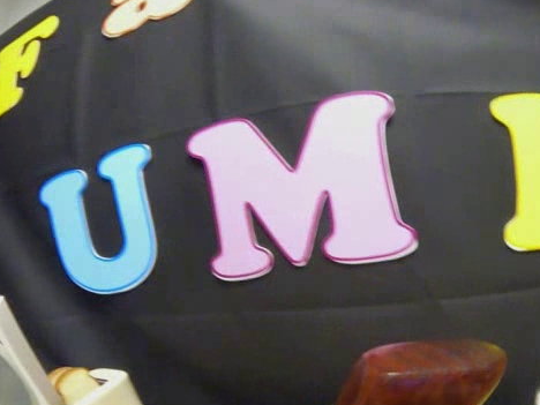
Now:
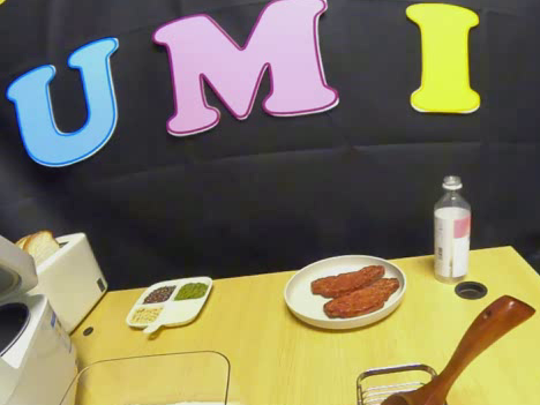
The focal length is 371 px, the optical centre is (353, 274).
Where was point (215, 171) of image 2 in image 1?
[270, 324]
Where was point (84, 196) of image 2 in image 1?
[131, 328]
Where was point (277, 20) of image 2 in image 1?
[332, 129]
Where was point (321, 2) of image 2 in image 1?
[385, 101]
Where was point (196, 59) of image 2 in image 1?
[239, 182]
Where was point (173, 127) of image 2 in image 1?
[219, 269]
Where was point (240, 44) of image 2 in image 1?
[290, 163]
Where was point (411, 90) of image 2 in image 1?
[504, 221]
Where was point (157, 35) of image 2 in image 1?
[192, 145]
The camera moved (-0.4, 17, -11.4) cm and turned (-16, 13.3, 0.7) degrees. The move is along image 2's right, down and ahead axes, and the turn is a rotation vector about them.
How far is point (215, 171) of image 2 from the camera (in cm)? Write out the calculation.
Match in image 1: (270, 324)
Lens distortion: too large to triangulate
Depth by eye ≈ 71.8 cm
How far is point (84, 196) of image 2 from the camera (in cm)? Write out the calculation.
Match in image 1: (131, 328)
Lens distortion: too large to triangulate
Depth by eye ≈ 67.9 cm
